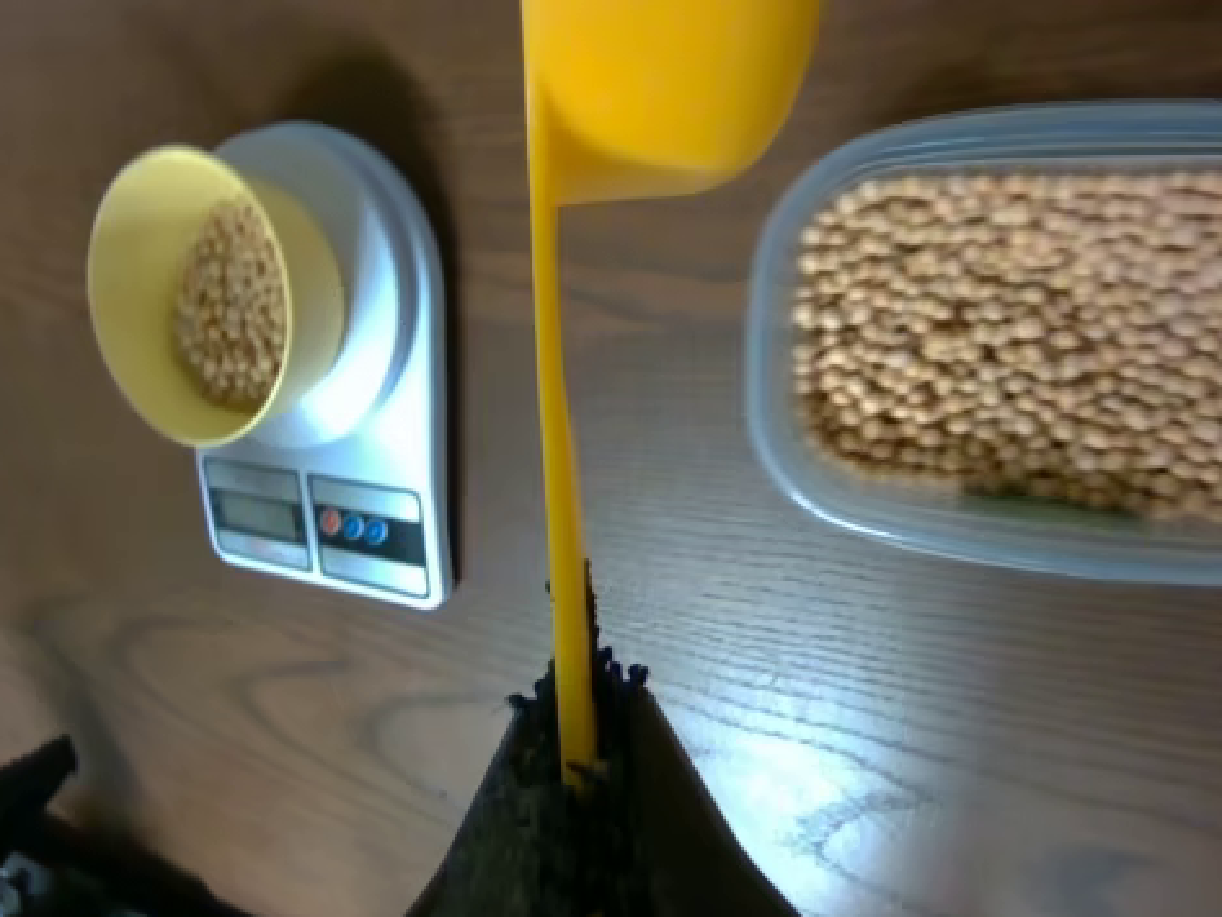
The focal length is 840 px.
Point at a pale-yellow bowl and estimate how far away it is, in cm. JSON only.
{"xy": [176, 182], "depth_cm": 34.7}
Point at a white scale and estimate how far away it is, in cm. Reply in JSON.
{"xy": [326, 481], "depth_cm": 40.6}
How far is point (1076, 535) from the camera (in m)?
0.228
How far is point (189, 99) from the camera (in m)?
0.428
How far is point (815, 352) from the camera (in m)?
0.260
